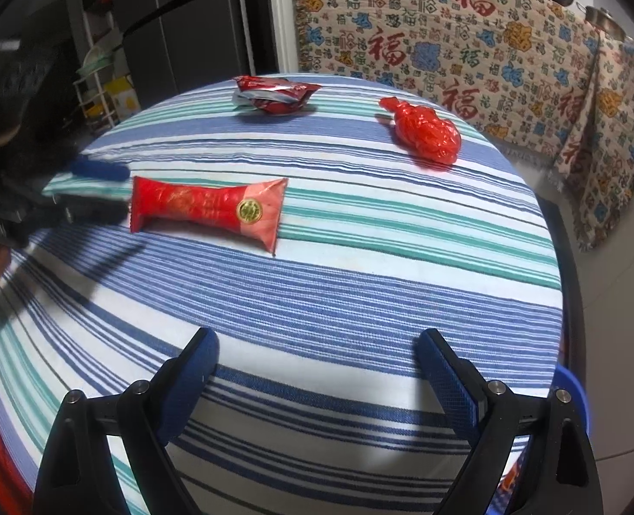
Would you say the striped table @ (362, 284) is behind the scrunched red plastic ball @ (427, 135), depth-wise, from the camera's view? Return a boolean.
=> false
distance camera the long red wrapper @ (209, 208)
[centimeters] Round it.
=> I'd estimate 15 cm.
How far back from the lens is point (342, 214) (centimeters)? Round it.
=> Depth: 17 cm.
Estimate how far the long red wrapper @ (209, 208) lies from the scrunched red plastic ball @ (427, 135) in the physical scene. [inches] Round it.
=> ~7 in
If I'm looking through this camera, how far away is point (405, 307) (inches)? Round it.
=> Maybe 5 in.
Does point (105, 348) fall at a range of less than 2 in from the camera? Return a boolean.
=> false
